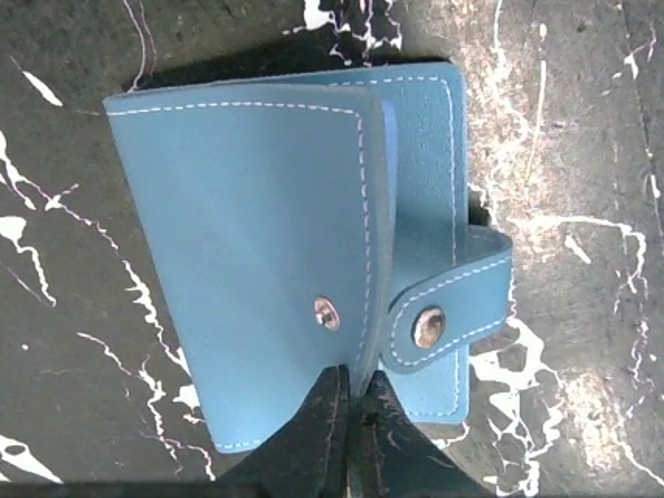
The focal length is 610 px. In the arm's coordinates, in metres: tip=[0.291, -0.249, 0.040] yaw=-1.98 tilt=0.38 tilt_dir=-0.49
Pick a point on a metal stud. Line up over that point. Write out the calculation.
Metal stud: pixel (430, 323)
Going straight down, the gripper lands at: (352, 321)
Gap right in the picture: about 0.017 m
Gap up in the picture: about 0.021 m
Picture right, in the arm's axes = (cos(yaw), sin(yaw)) = (cos(-1.98), sin(-1.98)) = (-0.398, -0.917)
Picture up, in the arm's axes = (-sin(yaw), cos(yaw)) = (0.917, -0.398)
Move = gap right * picture right + gap up * picture up = 0.017 * (-0.398, -0.917) + 0.021 * (0.917, -0.398) = (0.012, -0.024) m
New position = tip + move = (0.291, -0.249) + (0.012, -0.024) = (0.303, -0.273) m
Length of the move = sqrt(0.012^2 + (-0.024)^2) = 0.027 m
Lined up already (within 0.02 m)? 0.027 >= 0.02, so no
